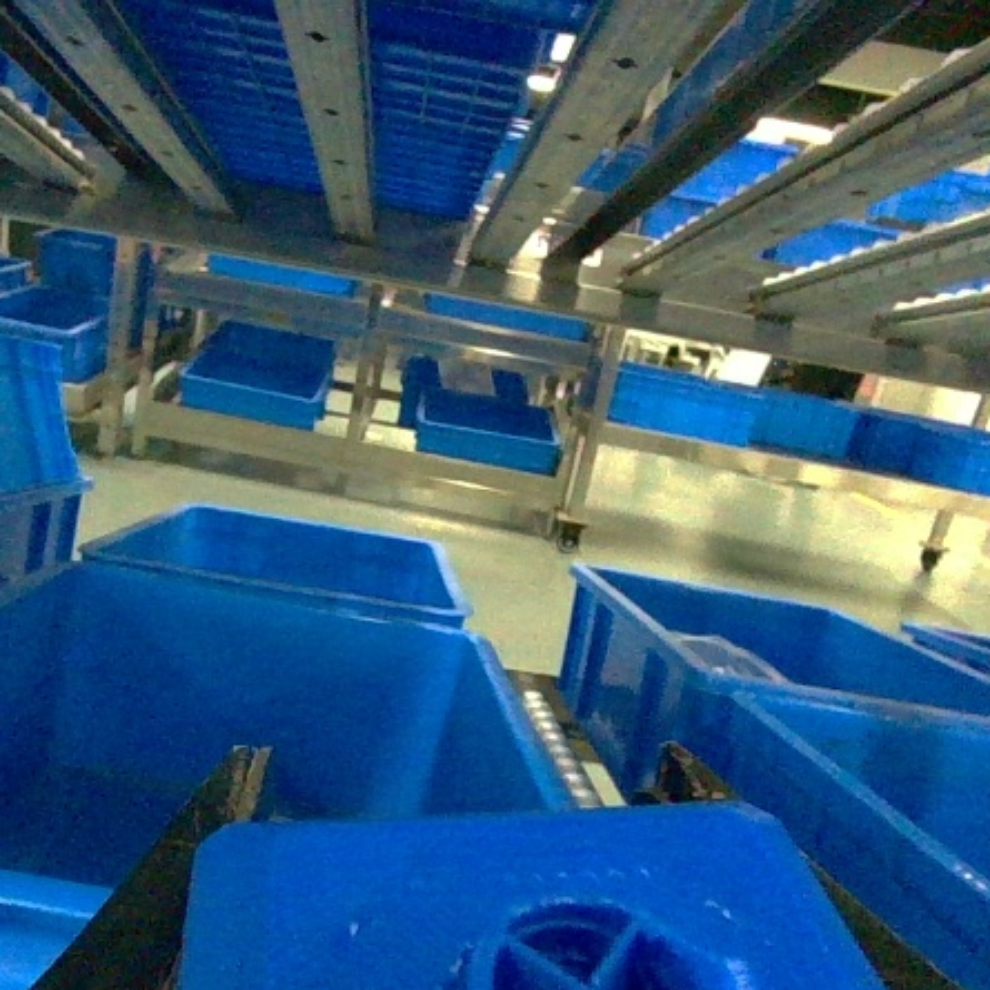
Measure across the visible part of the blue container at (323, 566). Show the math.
True size ≈ 31.4 cm
Endpoints: (119, 534), (460, 588)
Apparent size = √((460 − 119)² + (588 − 534)²) = 345 px
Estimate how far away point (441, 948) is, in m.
0.06
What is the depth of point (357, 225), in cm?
86.5
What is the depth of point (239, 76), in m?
0.59
